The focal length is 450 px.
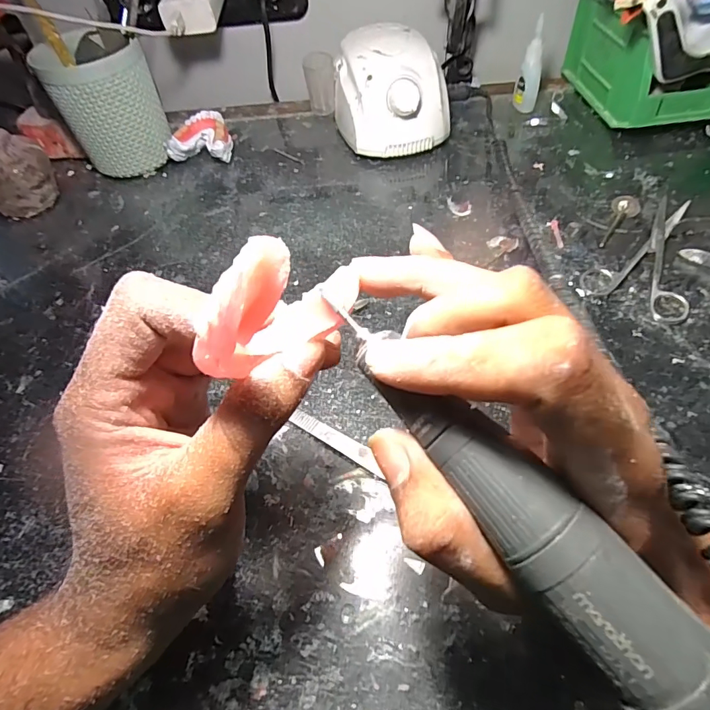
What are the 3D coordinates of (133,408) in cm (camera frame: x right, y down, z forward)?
(-7.3, 1.8, 14.9)

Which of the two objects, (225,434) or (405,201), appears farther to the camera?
(405,201)

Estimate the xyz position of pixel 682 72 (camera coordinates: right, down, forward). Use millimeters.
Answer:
(288, -248, 394)

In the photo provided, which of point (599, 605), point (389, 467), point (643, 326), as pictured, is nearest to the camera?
point (599, 605)

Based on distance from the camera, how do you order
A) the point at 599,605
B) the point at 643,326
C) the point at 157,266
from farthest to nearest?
the point at 157,266, the point at 643,326, the point at 599,605

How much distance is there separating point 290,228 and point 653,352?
0.302m

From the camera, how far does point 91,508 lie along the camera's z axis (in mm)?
142

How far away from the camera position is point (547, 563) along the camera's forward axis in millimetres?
110

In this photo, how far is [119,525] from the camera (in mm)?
140

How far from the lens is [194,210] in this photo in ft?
1.419

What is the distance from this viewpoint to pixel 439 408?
4.98 inches

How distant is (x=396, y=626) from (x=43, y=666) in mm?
146

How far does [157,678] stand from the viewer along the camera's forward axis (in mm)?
213

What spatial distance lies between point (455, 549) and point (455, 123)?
48.3cm

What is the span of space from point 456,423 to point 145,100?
1.509 feet

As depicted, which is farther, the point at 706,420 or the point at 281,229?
the point at 281,229

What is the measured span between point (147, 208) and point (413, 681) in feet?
1.445

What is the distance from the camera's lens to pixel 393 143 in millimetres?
440

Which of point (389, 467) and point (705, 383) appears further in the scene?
point (705, 383)

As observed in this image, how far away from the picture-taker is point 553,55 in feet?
1.786

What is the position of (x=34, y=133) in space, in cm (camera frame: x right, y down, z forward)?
(-33.9, -23.5, 47.5)

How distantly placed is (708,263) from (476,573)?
34.5 cm

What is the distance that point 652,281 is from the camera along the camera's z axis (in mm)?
334
